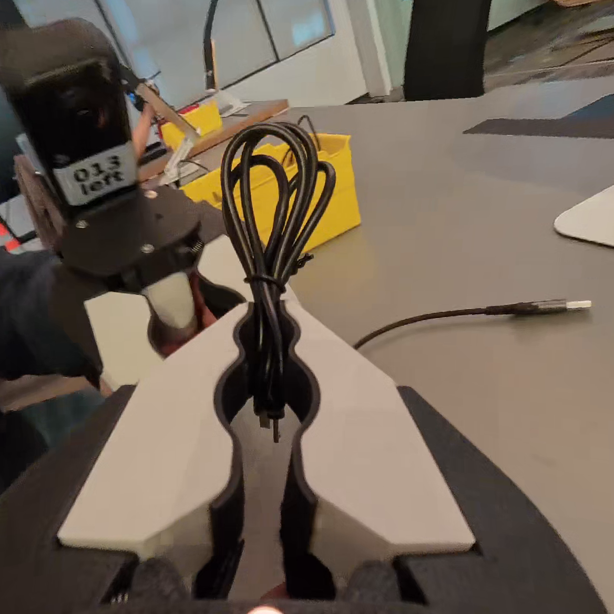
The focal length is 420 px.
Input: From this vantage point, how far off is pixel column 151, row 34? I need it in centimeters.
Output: approximately 447.4 cm
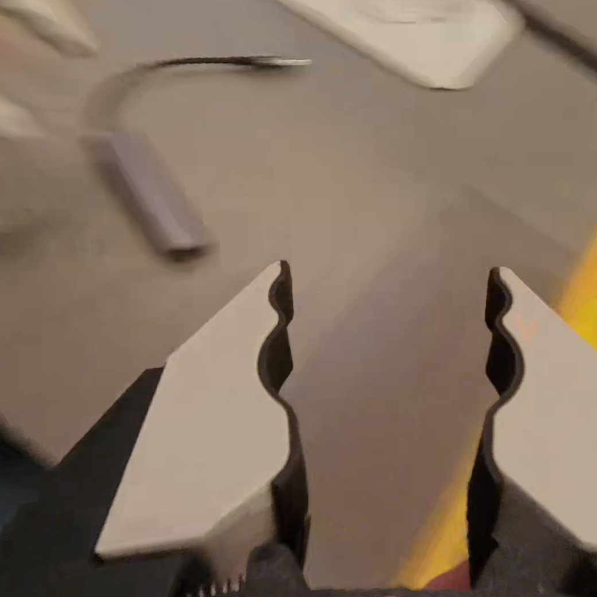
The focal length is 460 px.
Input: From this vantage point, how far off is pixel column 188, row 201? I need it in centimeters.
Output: approximately 35.8 cm
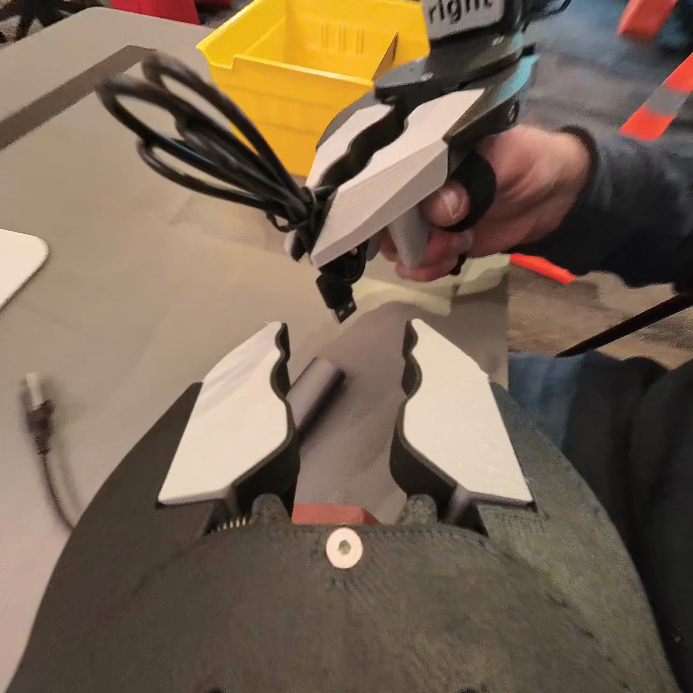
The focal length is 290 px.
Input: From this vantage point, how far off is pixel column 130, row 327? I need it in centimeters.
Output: approximately 23.7 cm
